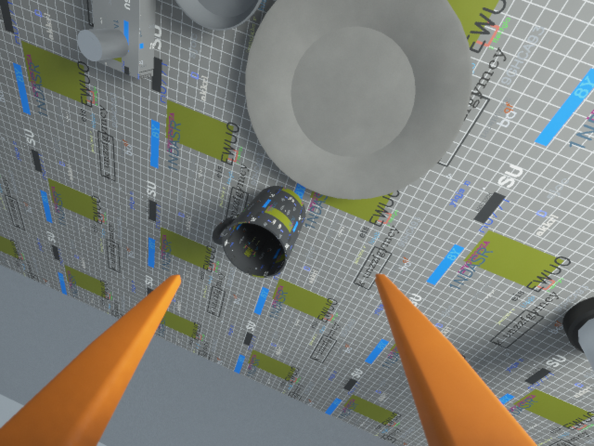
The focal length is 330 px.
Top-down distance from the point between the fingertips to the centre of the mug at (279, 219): 16.3 centimeters
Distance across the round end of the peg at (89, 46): 2.8 centimeters
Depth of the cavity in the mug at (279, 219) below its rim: 8.9 centimeters
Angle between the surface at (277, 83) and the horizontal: 18°
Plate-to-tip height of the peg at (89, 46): 3.8 centimeters
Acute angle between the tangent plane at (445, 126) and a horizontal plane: 14°
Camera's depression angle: 54°
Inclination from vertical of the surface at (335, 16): 70°
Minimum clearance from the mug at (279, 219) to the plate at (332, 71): 2.3 centimeters
